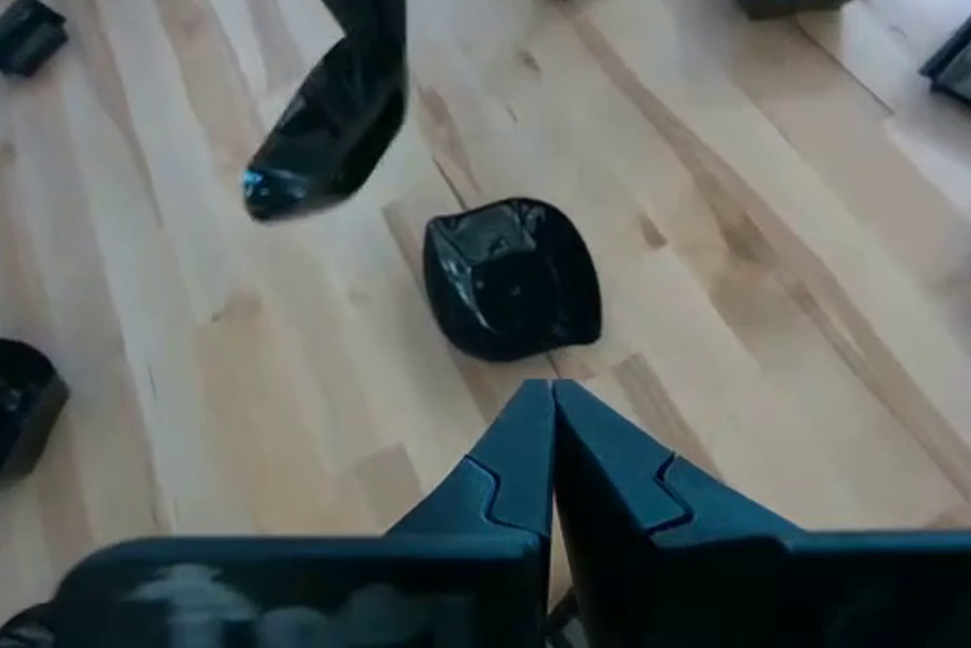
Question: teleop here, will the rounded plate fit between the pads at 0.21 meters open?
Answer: yes

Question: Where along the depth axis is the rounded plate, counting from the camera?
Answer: 0.308 meters

